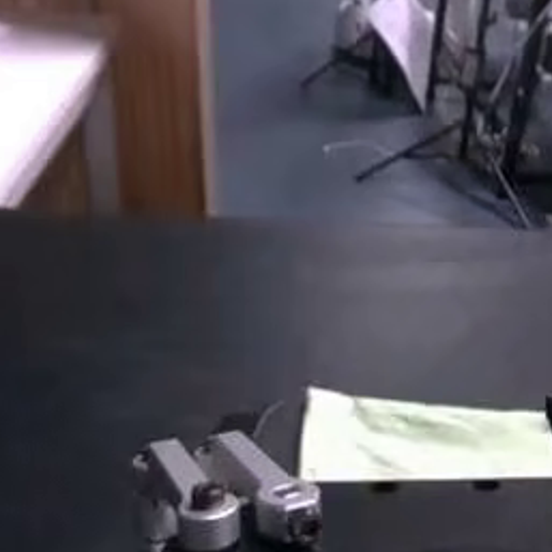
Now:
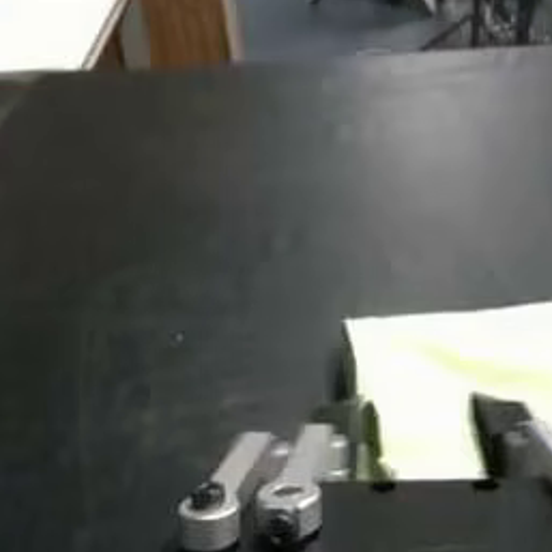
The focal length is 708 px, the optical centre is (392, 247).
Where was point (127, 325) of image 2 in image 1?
out of view
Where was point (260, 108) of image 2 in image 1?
[215, 296]
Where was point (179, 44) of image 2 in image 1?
[148, 140]
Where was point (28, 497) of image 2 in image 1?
out of view
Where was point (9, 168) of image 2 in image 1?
out of view
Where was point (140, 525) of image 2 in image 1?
out of view
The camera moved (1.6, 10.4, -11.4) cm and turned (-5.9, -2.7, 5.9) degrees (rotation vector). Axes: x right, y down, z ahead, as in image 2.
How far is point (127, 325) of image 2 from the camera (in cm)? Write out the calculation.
Match in image 1: out of view, so can't triangulate
Depth ≈ 35.6 cm
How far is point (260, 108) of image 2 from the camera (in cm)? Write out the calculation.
Match in image 1: (215, 296)
Lens distortion: small
Corrected for the turn = (215, 296) rotated by (5.9, 2.7, -5.9) degrees = (253, 239)
Shift in y = 239 - 108 = 131 px
Pixels from centre = 239 - 247 = -8 px
Depth = (focal length · move down - pixels from centre · move ahead) / shift = (708 · 10.4 - (-8) · (-11.4)) / 131 = (7363.2 - 91.2) / 131 = 7272 / 131 = 55.5 cm
